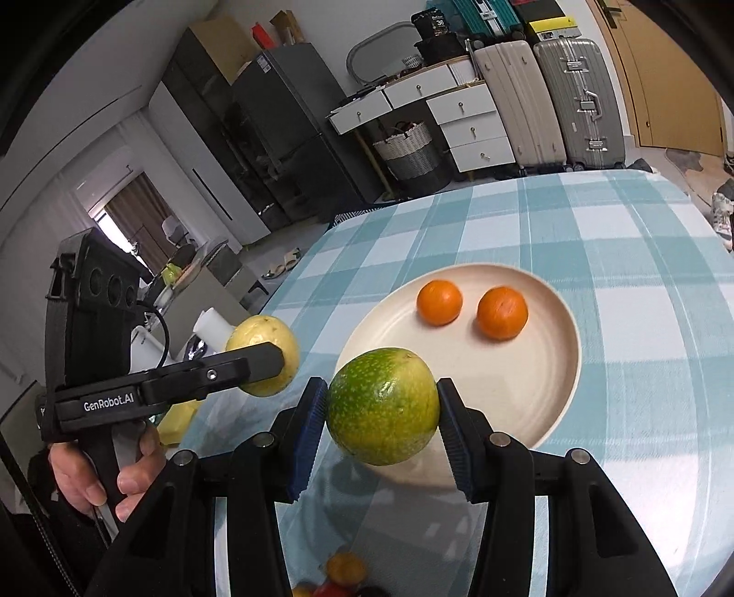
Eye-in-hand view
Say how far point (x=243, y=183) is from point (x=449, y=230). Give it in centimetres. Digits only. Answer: 308.2
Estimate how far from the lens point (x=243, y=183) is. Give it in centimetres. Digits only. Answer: 261.2
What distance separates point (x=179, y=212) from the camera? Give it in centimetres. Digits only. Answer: 272.6
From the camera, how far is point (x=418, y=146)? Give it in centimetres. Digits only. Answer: 159.4
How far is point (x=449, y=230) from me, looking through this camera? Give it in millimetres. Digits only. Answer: 371
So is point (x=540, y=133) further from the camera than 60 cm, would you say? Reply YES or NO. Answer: YES
